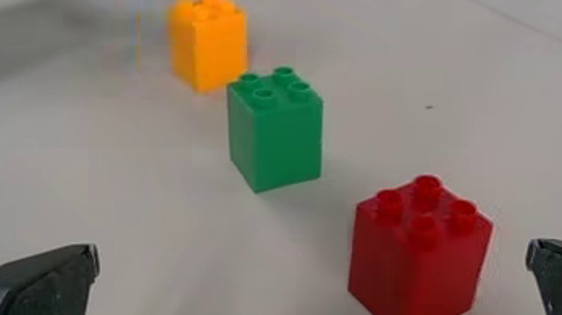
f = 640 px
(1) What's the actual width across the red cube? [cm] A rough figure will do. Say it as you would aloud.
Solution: Five centimetres.
